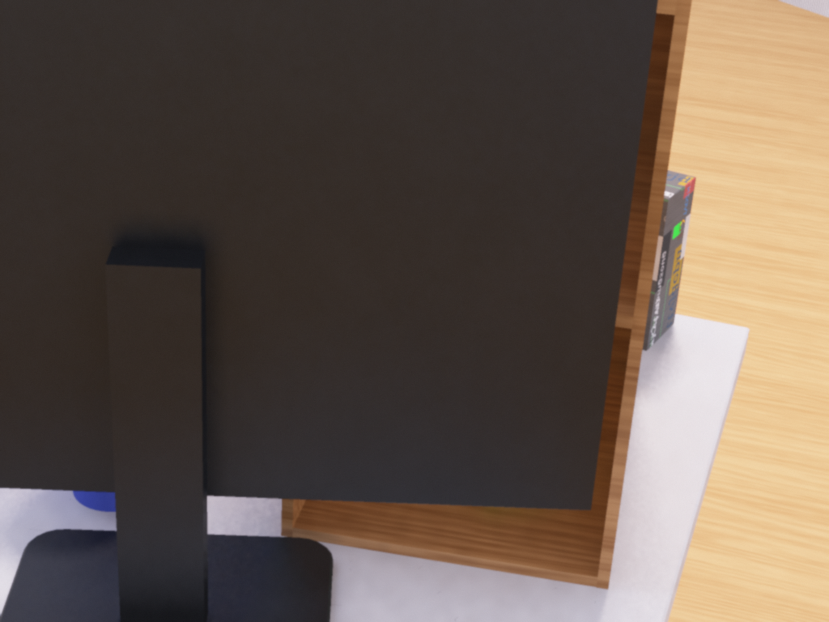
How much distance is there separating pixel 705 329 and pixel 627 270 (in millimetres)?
429

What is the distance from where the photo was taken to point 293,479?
0.98m

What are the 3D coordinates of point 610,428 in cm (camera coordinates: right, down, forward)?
(16.4, 9.9, 127.2)

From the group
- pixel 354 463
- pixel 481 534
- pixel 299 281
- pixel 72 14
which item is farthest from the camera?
pixel 481 534

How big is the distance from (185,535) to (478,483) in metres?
0.19

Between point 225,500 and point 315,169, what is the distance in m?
0.37

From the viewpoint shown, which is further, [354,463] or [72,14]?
[354,463]

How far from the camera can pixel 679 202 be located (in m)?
1.37

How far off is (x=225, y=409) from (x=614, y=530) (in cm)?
29.7

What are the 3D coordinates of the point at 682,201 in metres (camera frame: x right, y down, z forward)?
(0.243, -0.100, 1.380)

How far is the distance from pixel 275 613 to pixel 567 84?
415mm

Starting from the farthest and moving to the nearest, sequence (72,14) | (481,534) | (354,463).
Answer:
(481,534), (354,463), (72,14)

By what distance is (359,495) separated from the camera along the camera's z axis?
989mm

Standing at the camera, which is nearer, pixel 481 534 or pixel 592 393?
pixel 592 393

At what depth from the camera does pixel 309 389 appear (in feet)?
3.12

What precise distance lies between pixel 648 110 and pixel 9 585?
0.62m

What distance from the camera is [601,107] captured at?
869 millimetres

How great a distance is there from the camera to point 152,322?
89.9cm

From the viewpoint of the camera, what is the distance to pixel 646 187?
119.2 cm

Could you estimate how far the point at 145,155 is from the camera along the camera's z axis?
2.882 ft

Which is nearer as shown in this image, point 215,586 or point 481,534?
point 215,586

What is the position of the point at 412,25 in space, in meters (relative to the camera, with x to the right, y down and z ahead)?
(-0.001, -0.159, 0.846)

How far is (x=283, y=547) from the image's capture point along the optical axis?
1098mm
